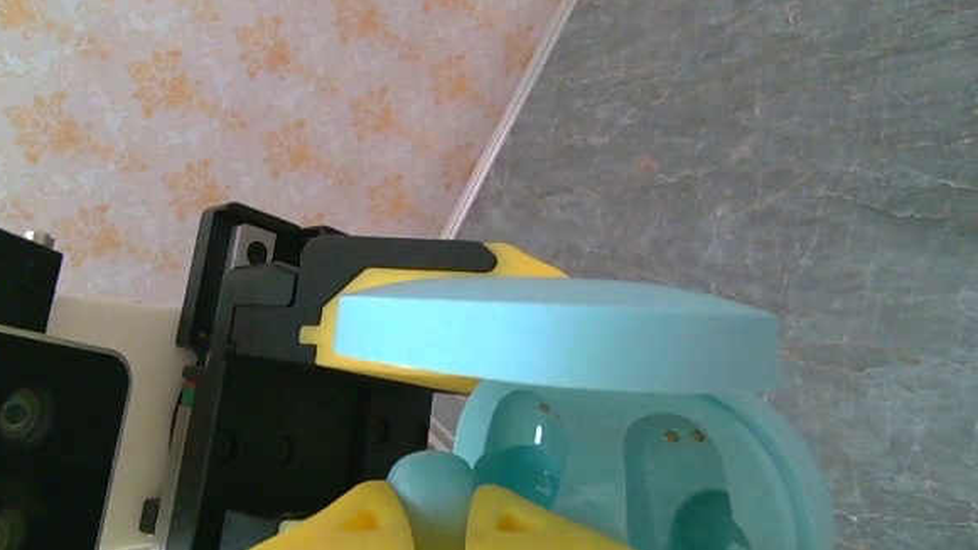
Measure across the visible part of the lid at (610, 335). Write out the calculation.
True size ≈ 5.2 cm
Opposite edges: (338, 321), (776, 344)
Size in the image = sqrt((776 - 338)^2 + (344 - 321)^2) = 439 px
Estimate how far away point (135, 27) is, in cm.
52.5
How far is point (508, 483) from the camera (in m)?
0.108
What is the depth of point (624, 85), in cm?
55.4
